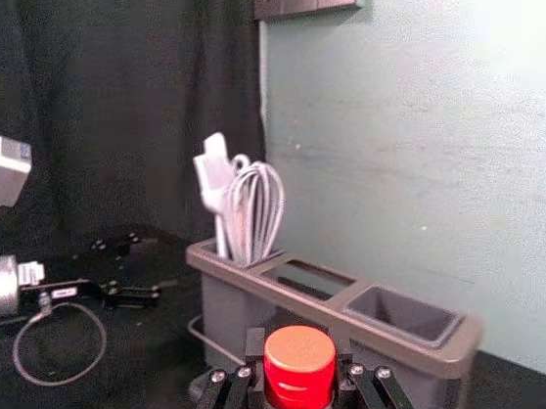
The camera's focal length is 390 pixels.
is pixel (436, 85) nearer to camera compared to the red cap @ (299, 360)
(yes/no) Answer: no
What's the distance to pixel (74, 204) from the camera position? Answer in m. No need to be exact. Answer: Looks like 0.80 m.
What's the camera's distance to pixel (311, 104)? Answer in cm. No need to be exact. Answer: The depth is 88 cm.
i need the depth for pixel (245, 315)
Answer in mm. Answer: I'd say 325 mm.
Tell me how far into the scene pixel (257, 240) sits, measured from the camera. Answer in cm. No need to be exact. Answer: Its depth is about 35 cm.
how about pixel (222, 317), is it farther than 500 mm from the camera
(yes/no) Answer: no
